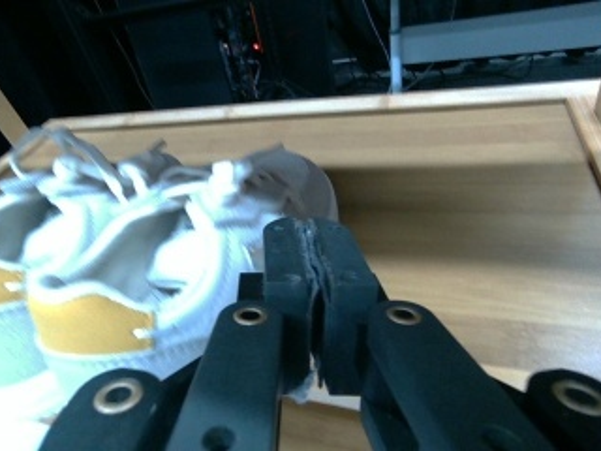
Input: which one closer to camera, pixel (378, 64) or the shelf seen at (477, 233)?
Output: It's the shelf seen at (477, 233).
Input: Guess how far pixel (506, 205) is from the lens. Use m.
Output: About 0.204 m.
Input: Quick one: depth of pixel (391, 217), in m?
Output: Pixel (391, 217) sits about 0.212 m away.
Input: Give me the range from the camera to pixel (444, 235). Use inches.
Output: Around 7.7 in.
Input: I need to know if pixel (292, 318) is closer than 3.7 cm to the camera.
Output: No
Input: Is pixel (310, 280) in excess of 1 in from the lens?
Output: Yes
